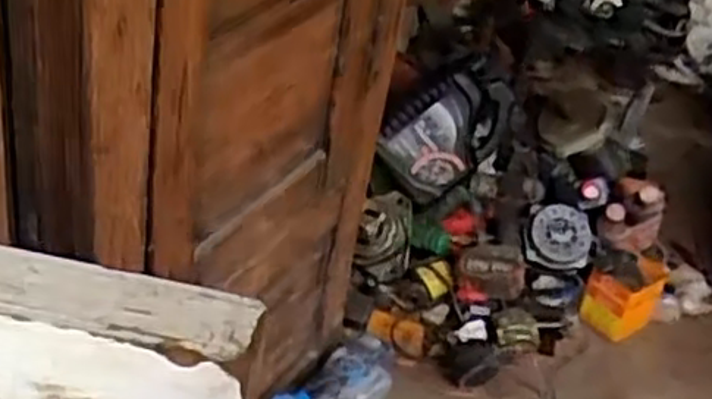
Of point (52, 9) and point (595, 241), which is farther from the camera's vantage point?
point (595, 241)

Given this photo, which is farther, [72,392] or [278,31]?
[278,31]

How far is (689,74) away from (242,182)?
1.085m

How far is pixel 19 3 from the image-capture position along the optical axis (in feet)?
2.351

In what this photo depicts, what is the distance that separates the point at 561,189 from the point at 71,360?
1197 millimetres

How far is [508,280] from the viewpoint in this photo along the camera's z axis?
5.012 feet

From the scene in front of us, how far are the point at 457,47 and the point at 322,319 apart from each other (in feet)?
1.647

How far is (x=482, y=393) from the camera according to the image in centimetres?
151.8

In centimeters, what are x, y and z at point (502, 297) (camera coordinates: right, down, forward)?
(22.7, 15.3, 153.9)

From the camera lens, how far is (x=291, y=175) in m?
1.124

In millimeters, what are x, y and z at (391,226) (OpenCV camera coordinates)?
(53, 43, 1533)

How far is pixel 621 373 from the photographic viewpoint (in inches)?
61.14

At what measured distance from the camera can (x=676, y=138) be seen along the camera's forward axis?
1.851 meters

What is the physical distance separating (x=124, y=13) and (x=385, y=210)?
863 mm

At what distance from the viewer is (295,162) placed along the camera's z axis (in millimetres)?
1115

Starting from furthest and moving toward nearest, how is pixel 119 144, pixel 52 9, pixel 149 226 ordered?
pixel 149 226 → pixel 119 144 → pixel 52 9

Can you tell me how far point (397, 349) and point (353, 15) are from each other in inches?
26.62

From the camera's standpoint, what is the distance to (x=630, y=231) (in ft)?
4.908

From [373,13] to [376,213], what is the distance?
1.671ft

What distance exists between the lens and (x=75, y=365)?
0.523m

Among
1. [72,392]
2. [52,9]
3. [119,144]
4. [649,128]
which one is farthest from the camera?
[649,128]

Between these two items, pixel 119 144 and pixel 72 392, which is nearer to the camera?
pixel 72 392

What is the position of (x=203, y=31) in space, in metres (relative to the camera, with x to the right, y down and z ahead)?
(-0.131, -0.144, 0.806)
